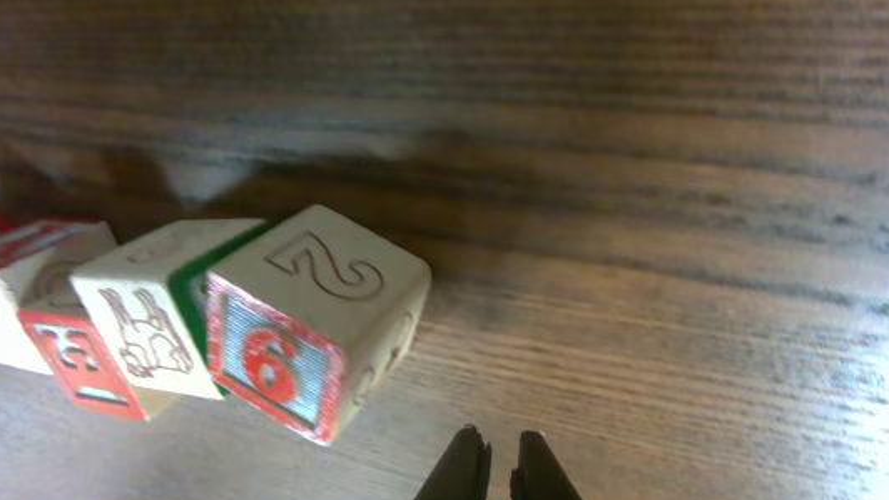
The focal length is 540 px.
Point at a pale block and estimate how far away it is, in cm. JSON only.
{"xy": [54, 318], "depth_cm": 12.3}
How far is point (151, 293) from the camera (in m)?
0.104
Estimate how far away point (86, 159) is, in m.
0.140
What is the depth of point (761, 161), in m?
0.081
